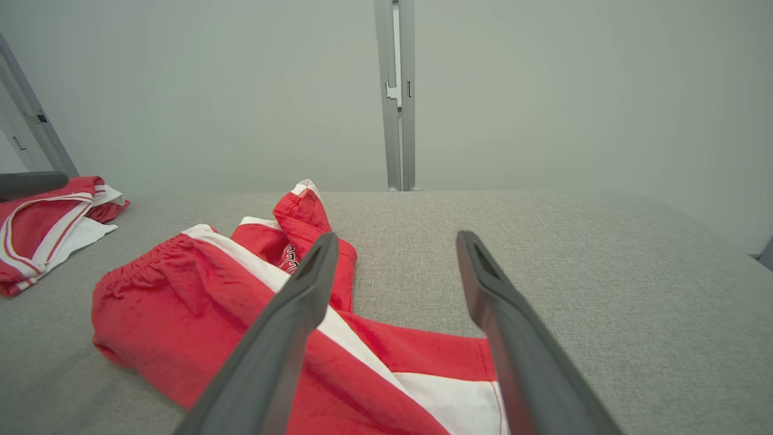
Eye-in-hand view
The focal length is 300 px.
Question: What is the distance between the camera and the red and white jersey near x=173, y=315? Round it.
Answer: I'd estimate 9 in.

